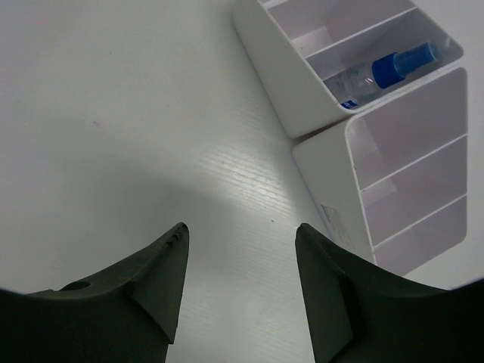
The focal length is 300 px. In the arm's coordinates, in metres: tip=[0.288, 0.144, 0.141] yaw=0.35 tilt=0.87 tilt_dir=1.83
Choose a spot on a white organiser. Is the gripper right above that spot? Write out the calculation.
White organiser: at (409, 200)
Going straight down, the gripper lands at: (226, 210)
Gap right in the picture: about 0.176 m
Gap up in the picture: about 0.009 m
Picture right, in the arm's axes = (cos(yaw), sin(yaw)) = (cos(0.35), sin(0.35)) = (0.939, 0.343)
Picture up, in the arm's axes = (-sin(yaw), cos(yaw)) = (-0.343, 0.939)
Move = gap right * picture right + gap up * picture up = 0.176 * (0.939, 0.343) + 0.009 * (-0.343, 0.939) = (0.162, 0.069) m
New position = tip + move = (0.288, 0.144) + (0.162, 0.069) = (0.450, 0.213) m
Distance to move = sqrt(0.162^2 + 0.069^2) = 0.176 m
Lined up (within 0.02 m)? 0.176 >= 0.02, so no
